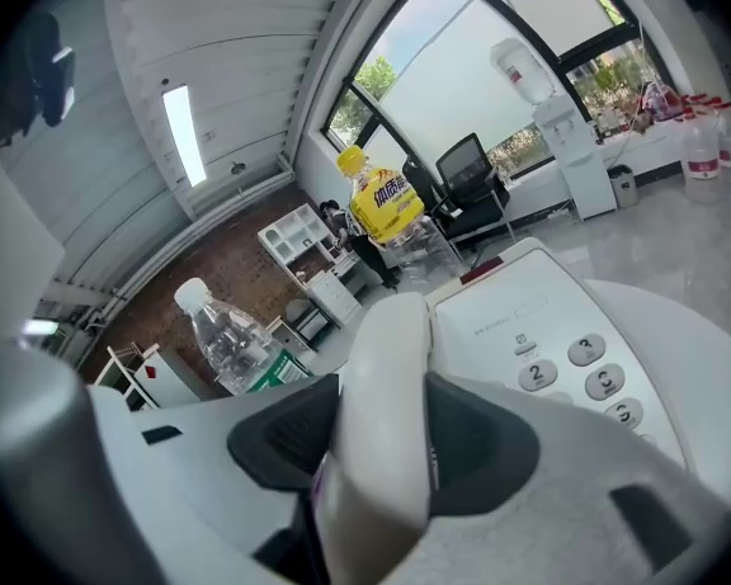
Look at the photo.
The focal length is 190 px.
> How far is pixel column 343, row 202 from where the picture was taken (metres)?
Around 2.988 m.
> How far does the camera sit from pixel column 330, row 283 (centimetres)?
The depth is 286.4 cm.
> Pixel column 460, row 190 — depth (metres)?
Approximately 1.418 m.
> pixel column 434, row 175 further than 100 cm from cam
Yes.
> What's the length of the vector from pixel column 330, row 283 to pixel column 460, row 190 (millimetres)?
Close to 2118 mm.
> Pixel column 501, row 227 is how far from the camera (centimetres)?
Approximately 158.2 cm.
